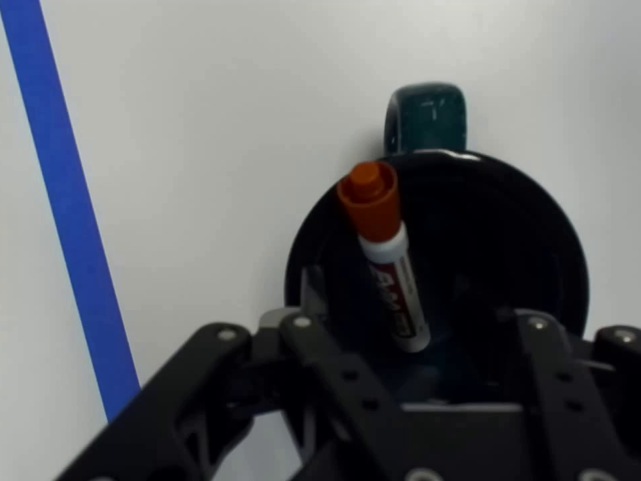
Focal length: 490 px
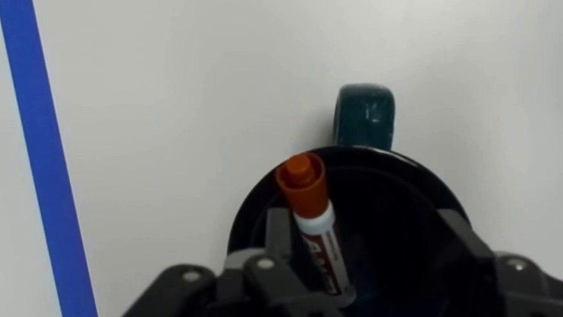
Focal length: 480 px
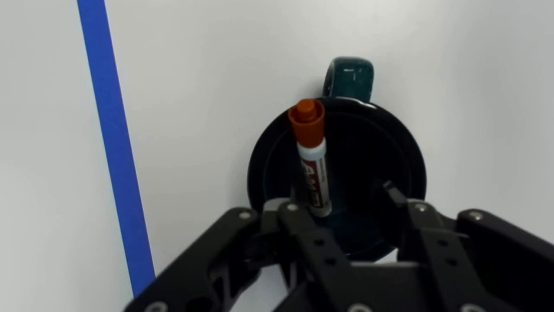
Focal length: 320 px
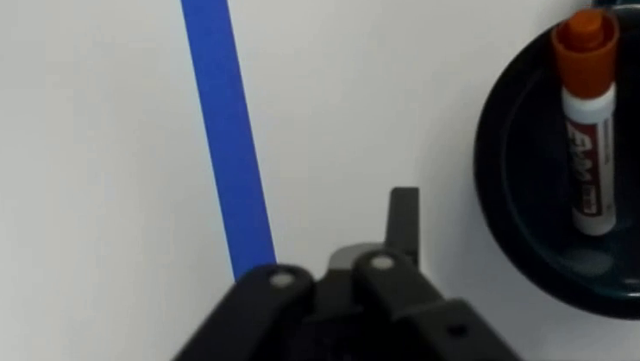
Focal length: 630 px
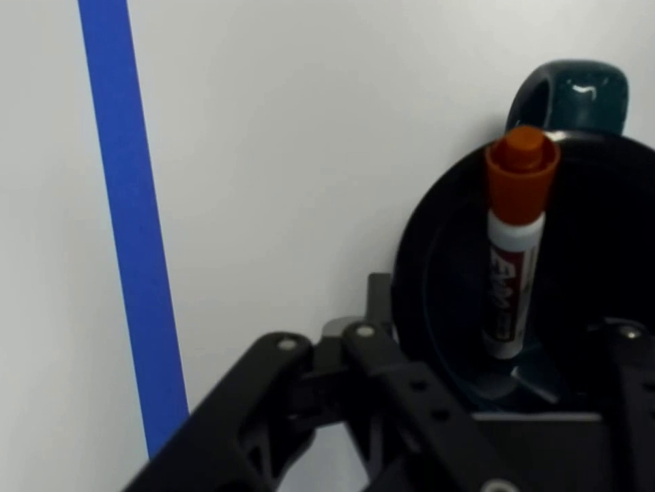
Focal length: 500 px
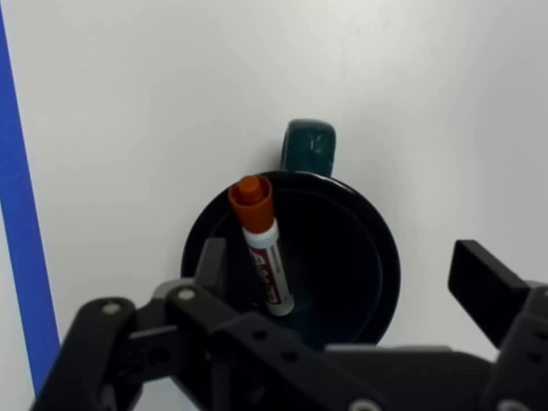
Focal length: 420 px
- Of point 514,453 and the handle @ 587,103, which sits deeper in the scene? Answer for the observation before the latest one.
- The handle @ 587,103.
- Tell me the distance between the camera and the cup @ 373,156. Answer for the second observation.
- 19.2 centimeters.
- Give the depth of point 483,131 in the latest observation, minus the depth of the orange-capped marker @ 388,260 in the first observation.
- 12.1 centimeters.
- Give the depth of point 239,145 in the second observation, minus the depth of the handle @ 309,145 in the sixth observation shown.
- 7.8 centimeters.
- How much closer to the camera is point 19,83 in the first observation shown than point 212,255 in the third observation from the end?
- 6.8 centimeters.
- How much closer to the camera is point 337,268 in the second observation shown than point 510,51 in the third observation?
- 4.8 centimeters.
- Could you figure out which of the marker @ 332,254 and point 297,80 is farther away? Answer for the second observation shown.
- Point 297,80.
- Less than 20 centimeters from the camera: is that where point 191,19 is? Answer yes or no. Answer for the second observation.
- No.
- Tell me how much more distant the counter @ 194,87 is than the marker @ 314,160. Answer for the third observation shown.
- 9.1 centimeters.
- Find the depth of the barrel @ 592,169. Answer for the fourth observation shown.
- 21.6 centimeters.
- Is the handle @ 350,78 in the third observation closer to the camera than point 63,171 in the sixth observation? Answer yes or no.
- Yes.
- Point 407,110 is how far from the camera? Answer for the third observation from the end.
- 29.8 centimeters.
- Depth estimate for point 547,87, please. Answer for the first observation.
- 25.3 centimeters.
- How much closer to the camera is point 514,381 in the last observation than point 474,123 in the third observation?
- 18.8 centimeters.
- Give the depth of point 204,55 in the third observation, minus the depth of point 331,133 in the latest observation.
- 5.3 centimeters.
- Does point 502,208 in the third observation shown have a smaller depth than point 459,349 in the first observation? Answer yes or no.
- No.
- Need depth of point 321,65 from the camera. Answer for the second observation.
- 28.8 centimeters.
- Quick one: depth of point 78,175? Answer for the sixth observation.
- 28.3 centimeters.
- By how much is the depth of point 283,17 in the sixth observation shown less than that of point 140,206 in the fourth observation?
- 5.8 centimeters.
